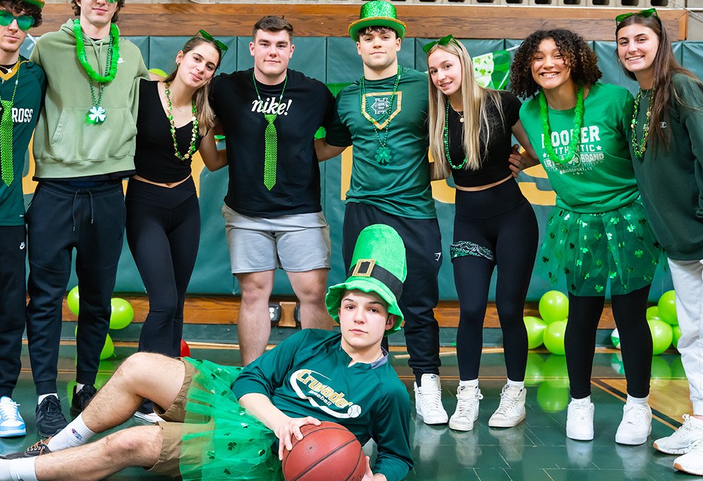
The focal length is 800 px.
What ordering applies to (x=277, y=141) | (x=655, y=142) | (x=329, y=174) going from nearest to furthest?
(x=655, y=142) < (x=277, y=141) < (x=329, y=174)

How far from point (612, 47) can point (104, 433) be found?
16.0 ft

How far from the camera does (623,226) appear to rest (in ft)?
11.1

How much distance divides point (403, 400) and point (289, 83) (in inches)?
70.4

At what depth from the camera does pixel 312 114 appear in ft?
12.5

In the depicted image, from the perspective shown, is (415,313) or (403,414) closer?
(403,414)

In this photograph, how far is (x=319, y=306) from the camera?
380cm

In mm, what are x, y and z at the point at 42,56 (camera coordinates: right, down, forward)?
(-1368, -815, 3483)

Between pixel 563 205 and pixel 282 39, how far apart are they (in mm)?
1457

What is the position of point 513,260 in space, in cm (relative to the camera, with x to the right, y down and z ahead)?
(73, 9, 366)

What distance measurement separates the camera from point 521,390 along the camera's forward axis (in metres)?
3.86

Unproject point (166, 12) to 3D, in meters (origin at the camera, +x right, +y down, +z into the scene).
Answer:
(-1.48, -1.82, 6.34)

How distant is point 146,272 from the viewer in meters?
3.51

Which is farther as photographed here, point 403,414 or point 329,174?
point 329,174

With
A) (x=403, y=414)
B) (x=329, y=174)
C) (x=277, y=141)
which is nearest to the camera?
(x=403, y=414)

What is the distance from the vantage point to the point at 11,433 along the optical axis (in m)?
3.34

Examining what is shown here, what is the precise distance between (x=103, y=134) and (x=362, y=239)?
4.45ft

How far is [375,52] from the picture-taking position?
3734 millimetres

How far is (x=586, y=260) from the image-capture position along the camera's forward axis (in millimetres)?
3422

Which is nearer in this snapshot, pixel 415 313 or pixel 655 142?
pixel 655 142

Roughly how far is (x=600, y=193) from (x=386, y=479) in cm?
155

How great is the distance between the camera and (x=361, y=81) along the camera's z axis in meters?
3.84

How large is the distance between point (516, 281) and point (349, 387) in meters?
1.35
